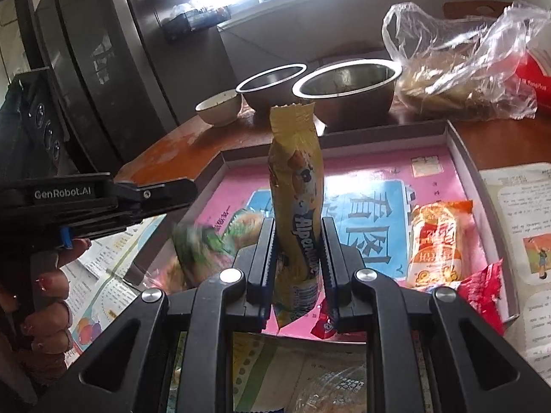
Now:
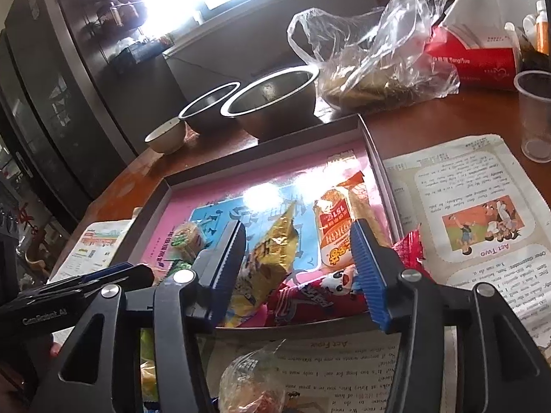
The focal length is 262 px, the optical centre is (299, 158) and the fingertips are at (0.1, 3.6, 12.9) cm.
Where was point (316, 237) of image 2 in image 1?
[406, 243]
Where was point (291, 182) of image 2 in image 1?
[370, 179]
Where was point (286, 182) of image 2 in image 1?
[364, 178]
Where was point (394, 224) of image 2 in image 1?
[491, 242]
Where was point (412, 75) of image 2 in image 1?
[499, 91]
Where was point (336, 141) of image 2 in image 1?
[417, 144]
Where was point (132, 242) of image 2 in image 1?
[177, 218]
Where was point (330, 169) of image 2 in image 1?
[414, 172]
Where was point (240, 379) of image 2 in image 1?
[336, 402]
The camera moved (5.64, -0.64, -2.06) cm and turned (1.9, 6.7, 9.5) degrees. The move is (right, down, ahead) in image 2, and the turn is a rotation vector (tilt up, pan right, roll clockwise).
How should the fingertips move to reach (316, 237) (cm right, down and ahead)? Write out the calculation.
Same point in image 1: (406, 243)
Lens distortion: too large to triangulate
Depth: about 21.2 cm
Right of the camera: about 1.4 cm
Down from the camera: about 6.6 cm
From the fingertips = (right, down, depth) - fingertips = (1.4, 6.6, 21.2) - (0.1, 3.6, 12.9) = (1.3, 3.0, 8.3) cm
Between the fingers? no
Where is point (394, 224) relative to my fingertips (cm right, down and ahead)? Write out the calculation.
Same point in image 1: (491, 242)
Lens distortion: too large to triangulate
Depth: about 17.3 cm
Right of the camera: about 6.7 cm
Down from the camera: about 4.7 cm
From the fingertips = (right, down, depth) - fingertips = (6.7, 4.7, 17.3) - (0.1, 3.6, 12.9) = (6.6, 1.1, 4.4) cm
Between the fingers? no
